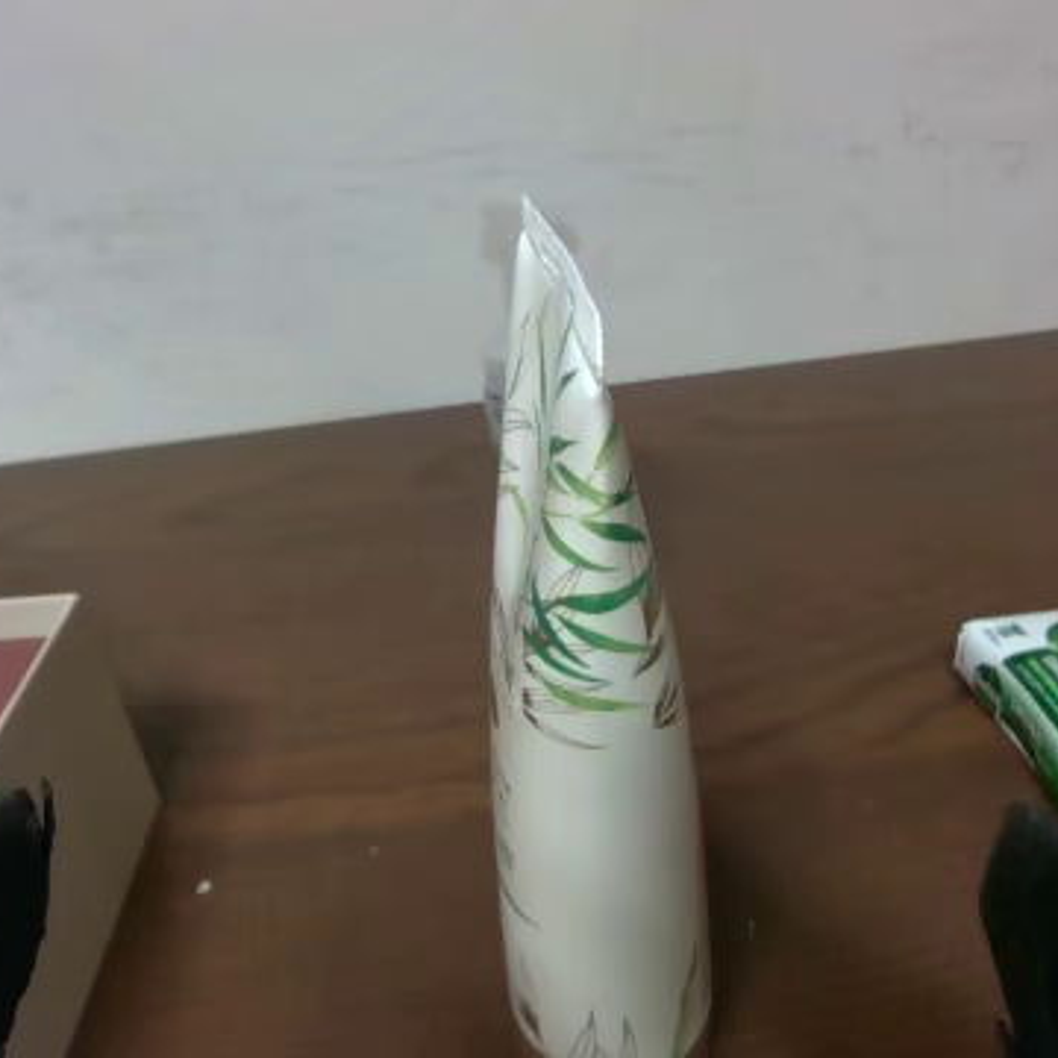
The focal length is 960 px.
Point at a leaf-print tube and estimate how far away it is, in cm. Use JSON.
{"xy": [595, 777], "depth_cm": 17.6}
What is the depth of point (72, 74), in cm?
49.0
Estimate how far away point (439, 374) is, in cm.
59.2
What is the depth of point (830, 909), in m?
0.276
